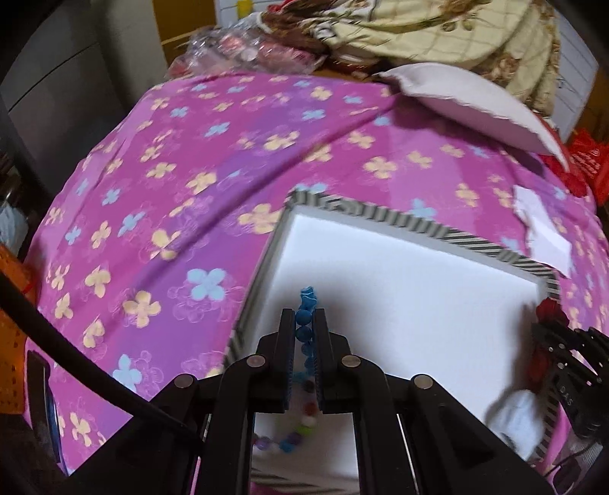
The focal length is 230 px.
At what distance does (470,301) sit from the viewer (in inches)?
7.26

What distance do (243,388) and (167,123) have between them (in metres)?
0.461

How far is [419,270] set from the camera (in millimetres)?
200

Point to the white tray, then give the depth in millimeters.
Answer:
(419,281), 195 millimeters

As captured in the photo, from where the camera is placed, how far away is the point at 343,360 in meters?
0.072

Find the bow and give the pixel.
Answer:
[549, 307]

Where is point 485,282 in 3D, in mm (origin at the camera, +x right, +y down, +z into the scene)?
(190, 28, 192)

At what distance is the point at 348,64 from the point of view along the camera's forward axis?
0.504 meters

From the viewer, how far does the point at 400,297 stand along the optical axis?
189 millimetres

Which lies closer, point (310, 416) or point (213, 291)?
point (310, 416)

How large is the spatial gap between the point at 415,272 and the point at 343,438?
155mm

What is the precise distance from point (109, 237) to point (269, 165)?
226mm

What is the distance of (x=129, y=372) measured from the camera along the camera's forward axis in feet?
0.496

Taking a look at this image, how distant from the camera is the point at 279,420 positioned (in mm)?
141

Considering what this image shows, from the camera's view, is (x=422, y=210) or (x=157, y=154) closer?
(x=422, y=210)

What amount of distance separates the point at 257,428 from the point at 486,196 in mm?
388

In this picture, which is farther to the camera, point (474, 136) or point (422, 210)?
point (474, 136)

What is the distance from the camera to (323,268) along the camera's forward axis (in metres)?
0.202

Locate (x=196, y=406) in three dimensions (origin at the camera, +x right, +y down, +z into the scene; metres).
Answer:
(-0.033, 0.046, 0.054)
